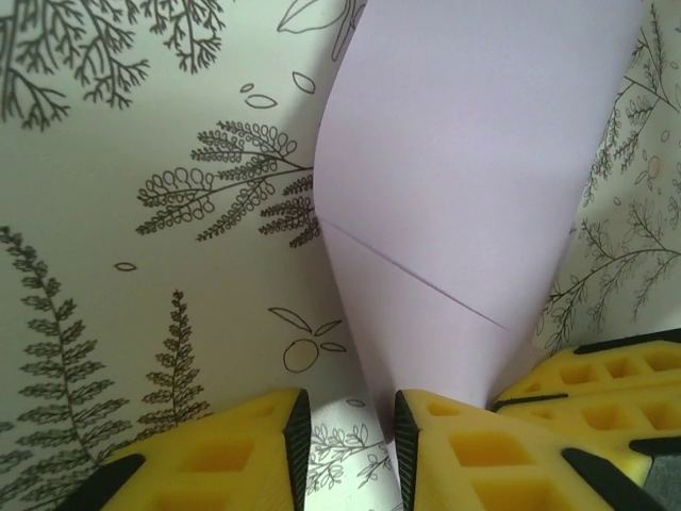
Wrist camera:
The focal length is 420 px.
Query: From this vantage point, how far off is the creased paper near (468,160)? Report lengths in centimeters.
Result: Approx. 10.9 cm
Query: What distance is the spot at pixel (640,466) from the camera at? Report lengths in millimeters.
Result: Approx. 94 mm
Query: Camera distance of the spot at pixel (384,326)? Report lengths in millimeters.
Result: Approx. 103 mm
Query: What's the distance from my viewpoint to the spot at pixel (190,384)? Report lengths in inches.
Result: Approx. 3.2 in
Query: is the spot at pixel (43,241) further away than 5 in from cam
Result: No
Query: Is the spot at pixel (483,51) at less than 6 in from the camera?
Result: Yes
